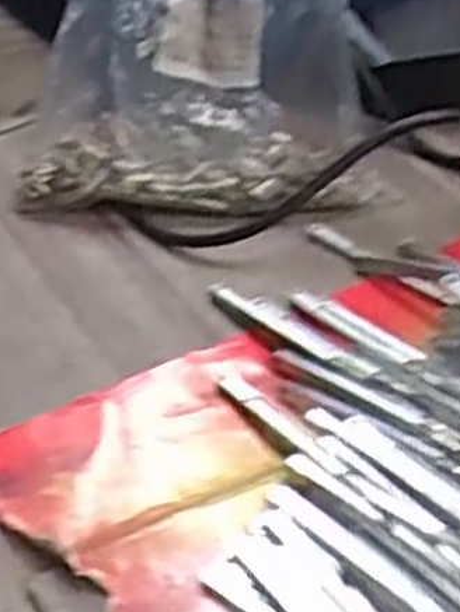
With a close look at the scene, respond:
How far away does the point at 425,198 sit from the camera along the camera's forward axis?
0.47 meters

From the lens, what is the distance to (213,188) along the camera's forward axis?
44.9cm

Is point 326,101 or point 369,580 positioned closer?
point 369,580

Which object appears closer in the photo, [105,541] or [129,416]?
[105,541]

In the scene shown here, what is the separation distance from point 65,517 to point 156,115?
0.21 metres

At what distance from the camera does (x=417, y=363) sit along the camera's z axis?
36.5 cm

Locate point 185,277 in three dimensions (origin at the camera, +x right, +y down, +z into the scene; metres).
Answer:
(-0.019, -0.012, 0.426)

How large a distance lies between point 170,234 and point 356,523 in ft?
0.56

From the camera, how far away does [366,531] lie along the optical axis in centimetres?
31.5

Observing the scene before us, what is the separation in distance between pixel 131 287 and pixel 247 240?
0.178 ft

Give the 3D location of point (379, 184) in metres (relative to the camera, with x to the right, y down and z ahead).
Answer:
(0.068, -0.055, 0.467)

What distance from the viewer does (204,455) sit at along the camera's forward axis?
34.9 cm

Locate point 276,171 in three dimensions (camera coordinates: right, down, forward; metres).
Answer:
(0.021, -0.060, 0.456)

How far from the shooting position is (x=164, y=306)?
0.41m

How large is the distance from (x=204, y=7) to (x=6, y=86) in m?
0.12

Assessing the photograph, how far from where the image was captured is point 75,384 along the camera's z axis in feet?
1.23

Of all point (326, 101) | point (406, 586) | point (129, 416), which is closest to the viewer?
point (406, 586)

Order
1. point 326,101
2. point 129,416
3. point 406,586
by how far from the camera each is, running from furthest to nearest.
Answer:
point 326,101
point 129,416
point 406,586

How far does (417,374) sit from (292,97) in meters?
0.16

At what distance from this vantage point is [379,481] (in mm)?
329

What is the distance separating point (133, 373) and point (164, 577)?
94mm

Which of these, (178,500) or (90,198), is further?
(90,198)

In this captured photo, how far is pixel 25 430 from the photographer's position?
0.35 m
